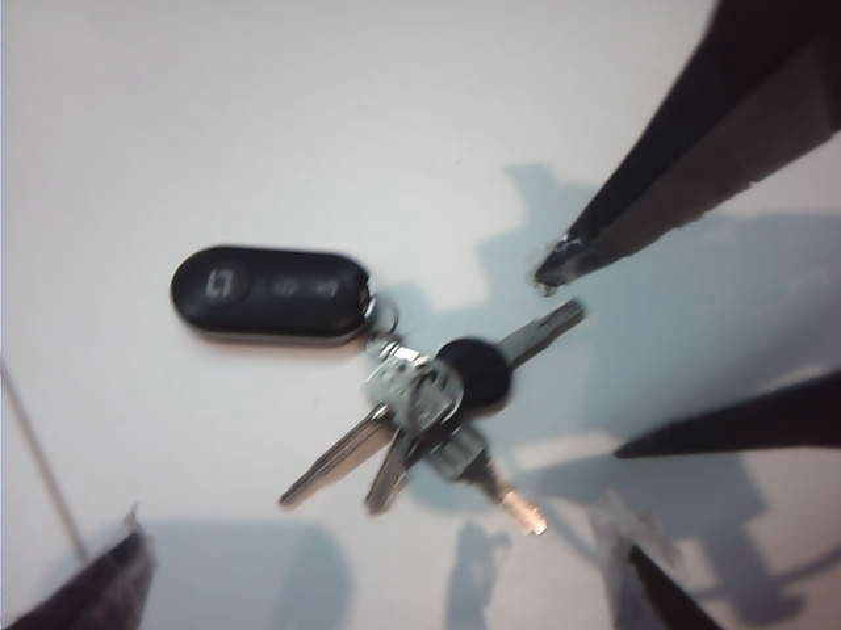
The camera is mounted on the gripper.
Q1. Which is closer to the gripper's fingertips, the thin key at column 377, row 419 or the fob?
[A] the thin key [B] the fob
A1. A

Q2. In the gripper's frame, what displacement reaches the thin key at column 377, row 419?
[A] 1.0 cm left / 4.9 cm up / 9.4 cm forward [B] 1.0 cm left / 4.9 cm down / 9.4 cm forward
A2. B

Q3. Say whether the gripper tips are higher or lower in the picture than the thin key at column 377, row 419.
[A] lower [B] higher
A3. A

